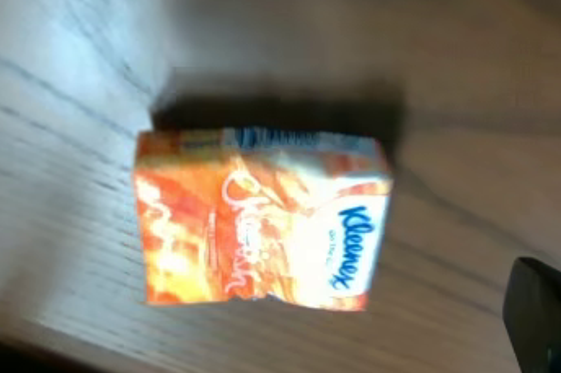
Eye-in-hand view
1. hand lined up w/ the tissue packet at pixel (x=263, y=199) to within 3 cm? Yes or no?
Yes
